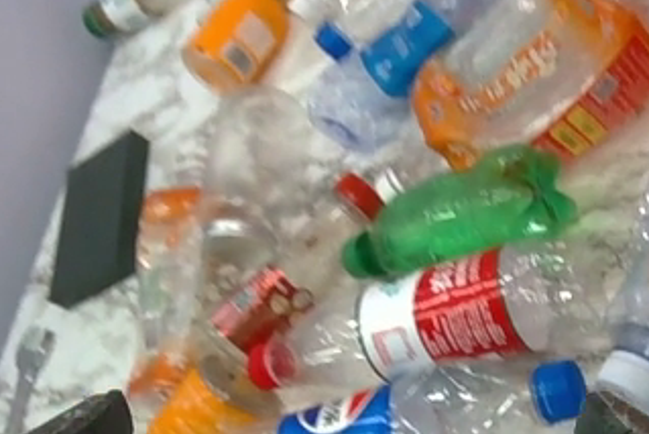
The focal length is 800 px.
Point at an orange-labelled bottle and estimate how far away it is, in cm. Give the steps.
Position in the image: (232, 49)
Endpoints: (217, 6), (277, 51)
Apparent size = sqrt((277 - 217)**2 + (51 - 6)**2) = 75 px
Actual size ~ 6.4 cm
Distance = focal length * actual size / apparent size = 800 * 6.4 / 75 = 68.3 cm
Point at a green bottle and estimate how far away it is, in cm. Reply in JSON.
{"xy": [458, 212], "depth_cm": 45.4}
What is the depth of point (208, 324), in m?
0.532
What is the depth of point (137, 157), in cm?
77.9
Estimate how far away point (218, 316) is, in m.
0.528
